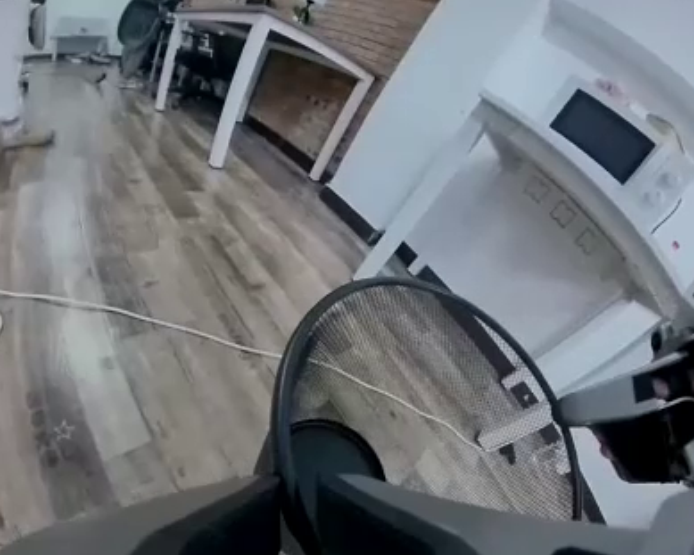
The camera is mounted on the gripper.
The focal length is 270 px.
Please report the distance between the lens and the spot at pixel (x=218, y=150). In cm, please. 123.1 cm
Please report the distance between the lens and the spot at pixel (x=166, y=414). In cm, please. 37.2 cm
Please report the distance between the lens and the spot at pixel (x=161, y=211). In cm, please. 80.4 cm
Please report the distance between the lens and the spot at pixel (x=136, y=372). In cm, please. 39.6 cm
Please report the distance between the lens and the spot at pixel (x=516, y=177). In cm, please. 114.9 cm
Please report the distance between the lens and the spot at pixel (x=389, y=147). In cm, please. 132.9 cm
